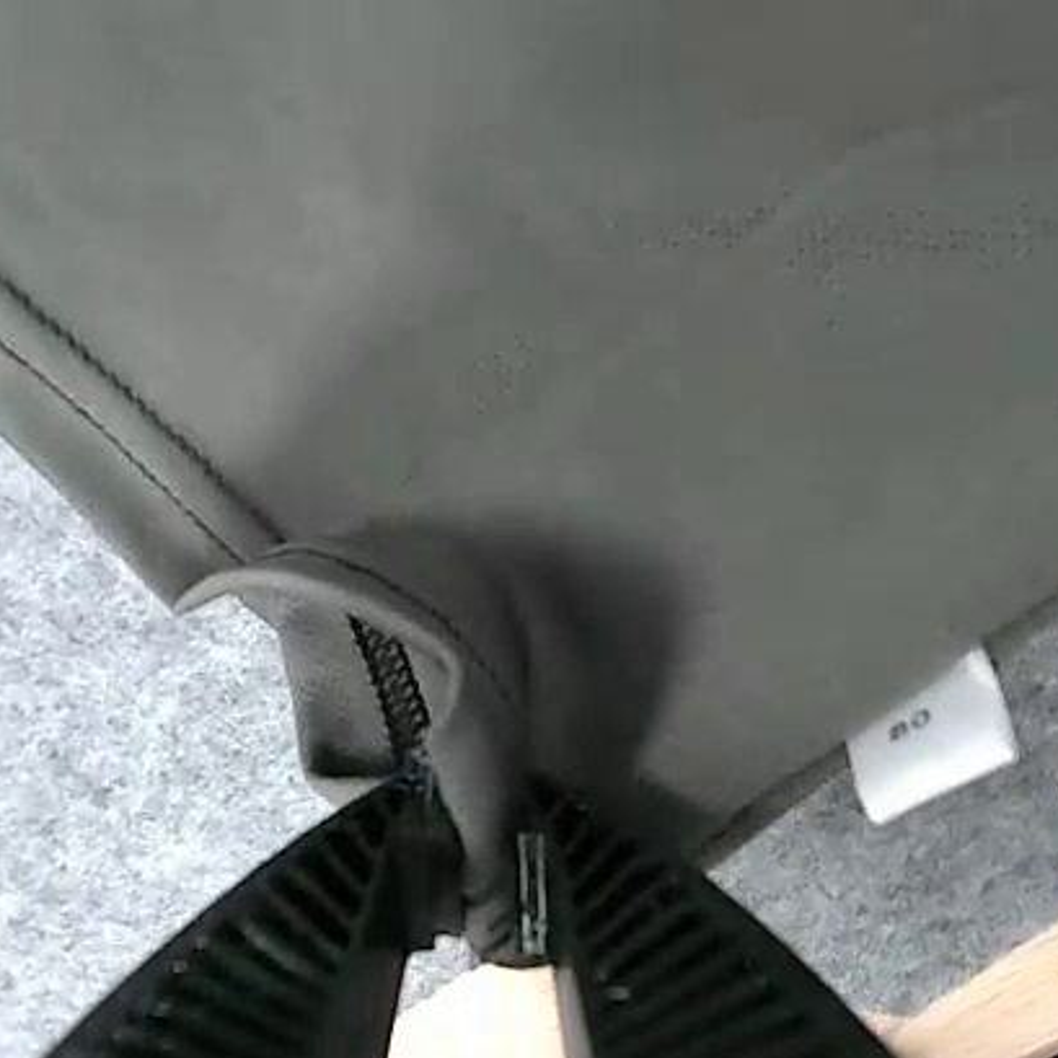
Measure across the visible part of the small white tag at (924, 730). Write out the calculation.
Physical size ≈ 1.6 cm
Endpoints: (909, 698), (953, 789)
Size in pixels = √((953 - 909)² + (789 - 698)²) = 101 px
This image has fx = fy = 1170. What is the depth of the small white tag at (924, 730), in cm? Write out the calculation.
Distance = focal length × physical size / size in pixels = 1170 × 1.6 / 101 = 18.5 cm
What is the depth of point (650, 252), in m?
0.165
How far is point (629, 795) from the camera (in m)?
0.183
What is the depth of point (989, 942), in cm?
21.4
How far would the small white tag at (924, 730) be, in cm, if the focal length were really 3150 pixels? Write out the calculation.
Distance = focal length × physical size / size in pixels = 3150 × 1.6 / 101 = 49.9 cm
